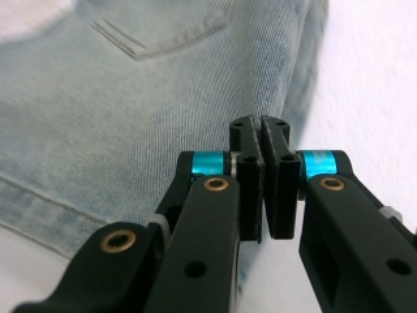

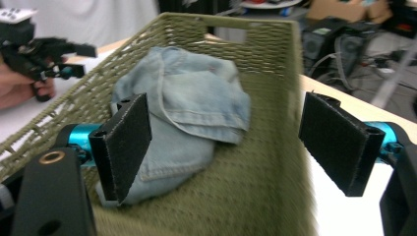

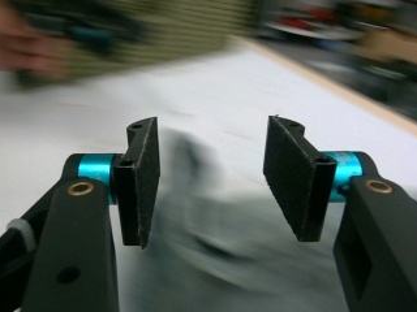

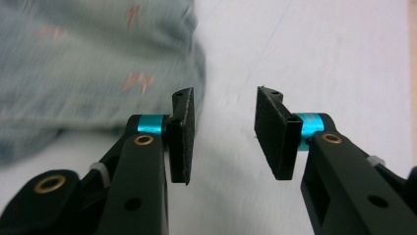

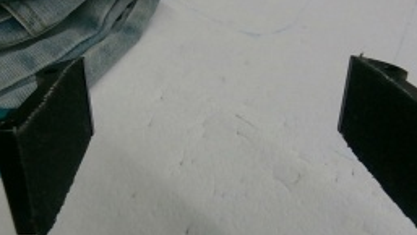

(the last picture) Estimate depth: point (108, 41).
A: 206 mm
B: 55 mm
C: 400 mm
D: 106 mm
A: 206 mm
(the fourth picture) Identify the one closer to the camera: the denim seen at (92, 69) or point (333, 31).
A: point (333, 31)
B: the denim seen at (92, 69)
B: the denim seen at (92, 69)
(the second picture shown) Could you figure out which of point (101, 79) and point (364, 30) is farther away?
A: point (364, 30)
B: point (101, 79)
A: point (364, 30)
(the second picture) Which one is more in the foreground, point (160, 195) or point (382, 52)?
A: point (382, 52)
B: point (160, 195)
B: point (160, 195)
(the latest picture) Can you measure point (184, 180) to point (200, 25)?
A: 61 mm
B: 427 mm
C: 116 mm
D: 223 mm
C: 116 mm
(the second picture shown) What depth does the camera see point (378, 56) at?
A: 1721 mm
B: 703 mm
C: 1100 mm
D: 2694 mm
A: 1721 mm
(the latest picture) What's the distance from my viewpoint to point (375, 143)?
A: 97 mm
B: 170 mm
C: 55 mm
A: 97 mm
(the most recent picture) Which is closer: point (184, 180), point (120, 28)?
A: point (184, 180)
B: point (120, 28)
A: point (184, 180)
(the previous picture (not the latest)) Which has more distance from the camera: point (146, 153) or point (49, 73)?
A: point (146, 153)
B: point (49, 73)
B: point (49, 73)
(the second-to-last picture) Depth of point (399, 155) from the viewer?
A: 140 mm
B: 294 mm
A: 140 mm
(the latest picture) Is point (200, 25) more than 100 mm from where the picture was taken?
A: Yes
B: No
A: Yes
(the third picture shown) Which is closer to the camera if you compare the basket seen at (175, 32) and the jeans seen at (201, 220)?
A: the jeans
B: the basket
A: the jeans
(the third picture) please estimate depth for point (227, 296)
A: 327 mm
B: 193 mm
B: 193 mm
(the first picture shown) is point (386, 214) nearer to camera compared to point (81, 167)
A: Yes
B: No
A: Yes
